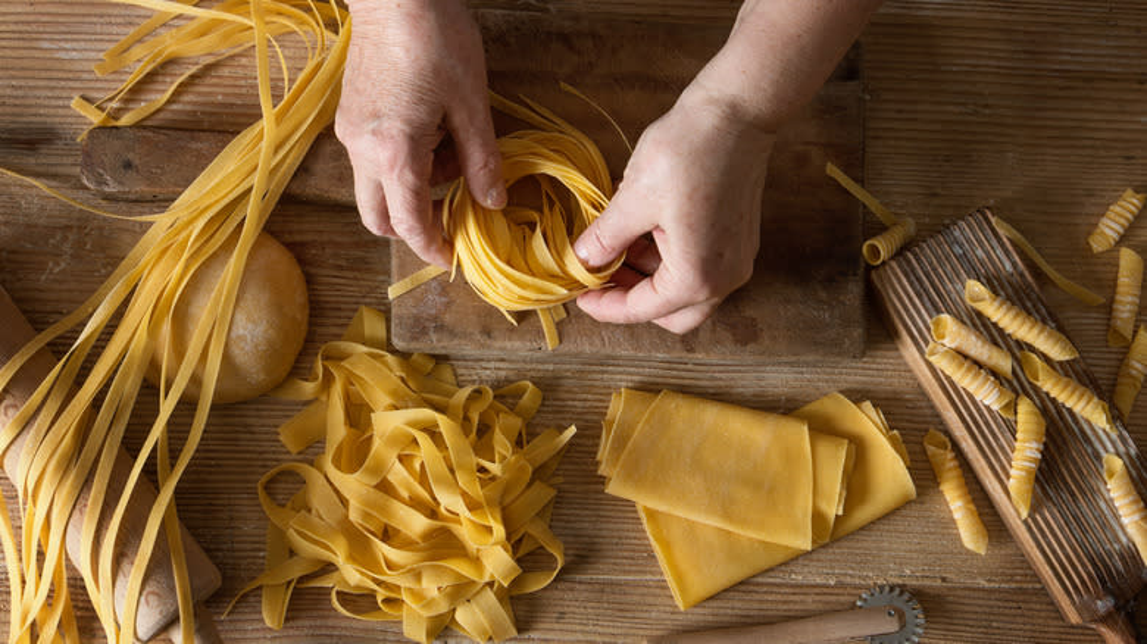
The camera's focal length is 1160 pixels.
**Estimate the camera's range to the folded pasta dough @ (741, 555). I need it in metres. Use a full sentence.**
The estimated depth of the folded pasta dough @ (741, 555) from the camera is 0.656 m.

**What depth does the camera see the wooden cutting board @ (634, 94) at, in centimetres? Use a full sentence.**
Seen from the camera, the wooden cutting board @ (634, 94) lies at a depth of 64.3 cm.

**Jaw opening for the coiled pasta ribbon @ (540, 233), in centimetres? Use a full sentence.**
The breadth of the coiled pasta ribbon @ (540, 233) is about 9.8 cm.

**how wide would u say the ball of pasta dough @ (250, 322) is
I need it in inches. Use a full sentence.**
The true width of the ball of pasta dough @ (250, 322) is 3.9 in.

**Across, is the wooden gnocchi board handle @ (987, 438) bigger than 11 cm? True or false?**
false

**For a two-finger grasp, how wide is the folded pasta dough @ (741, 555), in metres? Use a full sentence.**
In reality, the folded pasta dough @ (741, 555) is 0.147 m wide.

